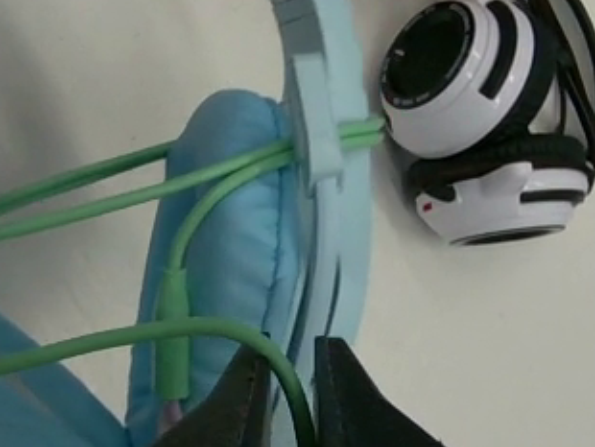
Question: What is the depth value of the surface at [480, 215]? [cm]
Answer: 40.5 cm

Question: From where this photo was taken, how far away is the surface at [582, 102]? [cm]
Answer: 46.4 cm

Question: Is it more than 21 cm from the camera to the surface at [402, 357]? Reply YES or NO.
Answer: YES

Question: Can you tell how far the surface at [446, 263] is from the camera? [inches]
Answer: 19.0 in

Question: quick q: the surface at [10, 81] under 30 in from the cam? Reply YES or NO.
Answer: YES

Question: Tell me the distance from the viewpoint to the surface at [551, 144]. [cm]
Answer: 40.1 cm

